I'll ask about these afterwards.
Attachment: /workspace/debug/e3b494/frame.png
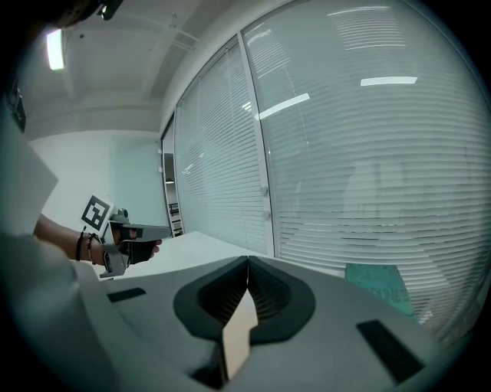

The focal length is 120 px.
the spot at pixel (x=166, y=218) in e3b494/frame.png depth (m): 1.799
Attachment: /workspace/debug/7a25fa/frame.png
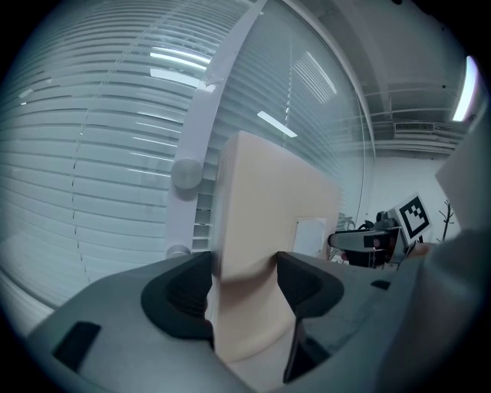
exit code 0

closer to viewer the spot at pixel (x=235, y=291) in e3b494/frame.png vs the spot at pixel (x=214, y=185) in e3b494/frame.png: spot at pixel (x=235, y=291) in e3b494/frame.png
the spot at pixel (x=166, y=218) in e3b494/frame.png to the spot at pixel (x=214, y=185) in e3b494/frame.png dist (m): 1.691
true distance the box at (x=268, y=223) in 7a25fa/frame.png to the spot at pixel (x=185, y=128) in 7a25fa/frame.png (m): 0.127
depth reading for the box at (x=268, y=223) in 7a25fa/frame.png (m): 0.091
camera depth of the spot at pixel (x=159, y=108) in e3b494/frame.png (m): 1.788
